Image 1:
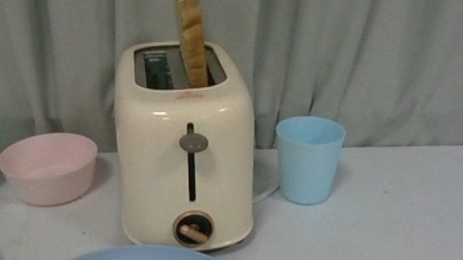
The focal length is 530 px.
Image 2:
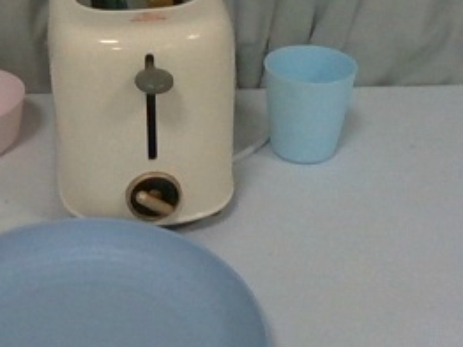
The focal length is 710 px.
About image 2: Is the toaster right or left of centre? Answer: Left.
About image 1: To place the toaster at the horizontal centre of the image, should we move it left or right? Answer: Right.
